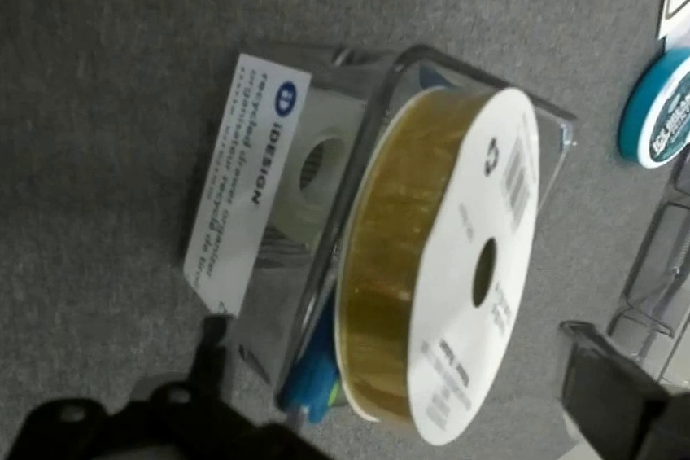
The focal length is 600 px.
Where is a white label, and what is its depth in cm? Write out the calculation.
Pixel: (269, 85)
Opposite edges: (205, 303), (276, 63)
Span in pixels = sqrt((276 - 205)**2 + (303 - 63)**2) = 250 px
Physical span ~ 7.6 cm
Depth = focal length * physical span / span in pixels = 600 * 7.6 / 250 = 18.2 cm
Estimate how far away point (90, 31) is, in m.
0.164
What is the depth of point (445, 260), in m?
0.139
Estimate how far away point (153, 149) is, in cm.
19.1
